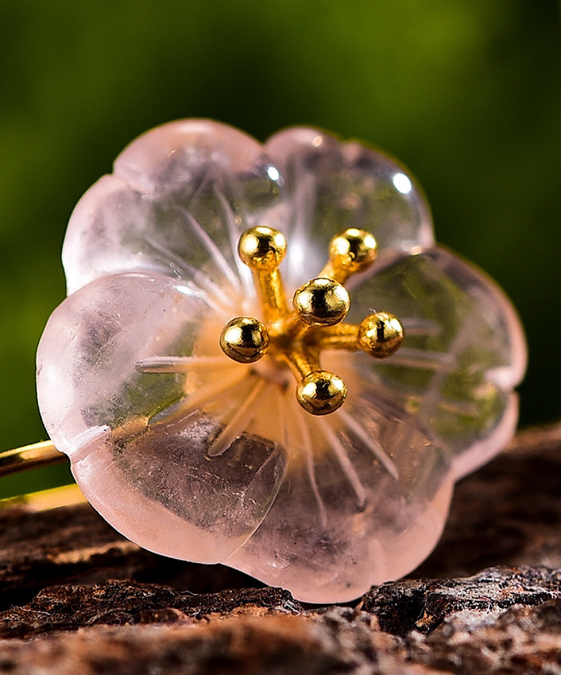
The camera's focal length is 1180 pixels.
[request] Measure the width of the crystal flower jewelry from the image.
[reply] 17 millimeters.
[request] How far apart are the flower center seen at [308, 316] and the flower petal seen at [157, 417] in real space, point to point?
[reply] 6 millimeters.
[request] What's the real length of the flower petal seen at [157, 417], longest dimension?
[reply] 10 millimeters.
